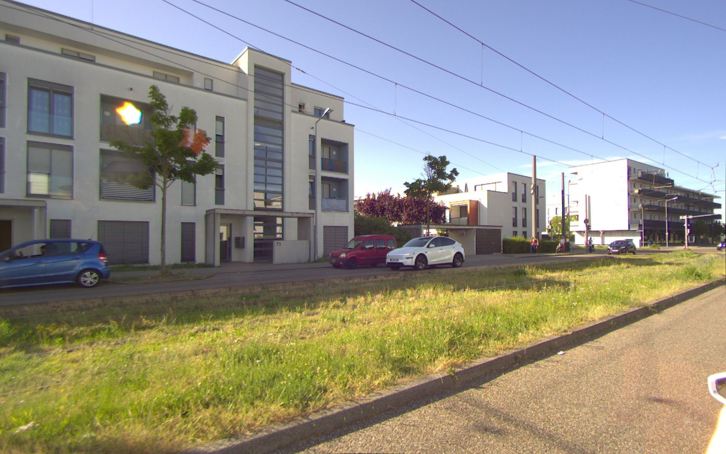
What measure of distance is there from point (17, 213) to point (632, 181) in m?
91.1

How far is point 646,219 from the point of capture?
243 ft

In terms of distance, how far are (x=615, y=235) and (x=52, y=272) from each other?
87424 mm

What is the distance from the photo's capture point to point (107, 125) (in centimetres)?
1911

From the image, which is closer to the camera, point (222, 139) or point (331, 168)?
point (222, 139)

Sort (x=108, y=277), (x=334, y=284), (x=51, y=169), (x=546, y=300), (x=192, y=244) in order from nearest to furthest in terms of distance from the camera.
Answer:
1. (x=546, y=300)
2. (x=334, y=284)
3. (x=108, y=277)
4. (x=51, y=169)
5. (x=192, y=244)

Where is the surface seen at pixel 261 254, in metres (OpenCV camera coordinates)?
(-6.84, 1.58, 24.28)

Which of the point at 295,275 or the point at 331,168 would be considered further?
the point at 331,168

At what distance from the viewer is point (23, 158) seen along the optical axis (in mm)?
16970

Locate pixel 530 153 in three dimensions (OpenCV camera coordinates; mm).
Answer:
(17500, -7837, 39560)

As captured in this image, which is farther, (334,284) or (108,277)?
(108,277)

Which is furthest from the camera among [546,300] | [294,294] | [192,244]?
[192,244]

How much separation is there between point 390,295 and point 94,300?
22.9 ft

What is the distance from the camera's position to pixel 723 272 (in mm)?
13048

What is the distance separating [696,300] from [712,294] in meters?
1.30

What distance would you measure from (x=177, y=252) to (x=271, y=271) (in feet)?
26.2

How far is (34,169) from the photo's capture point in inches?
681

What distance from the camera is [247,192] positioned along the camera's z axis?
23479 mm

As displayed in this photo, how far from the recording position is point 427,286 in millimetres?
10268

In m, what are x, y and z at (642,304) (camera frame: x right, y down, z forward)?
(5.47, 1.42, 7.36)

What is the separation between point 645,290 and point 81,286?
15.9 metres

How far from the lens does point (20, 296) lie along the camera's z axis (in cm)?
977

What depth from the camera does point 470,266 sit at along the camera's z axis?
1743 centimetres
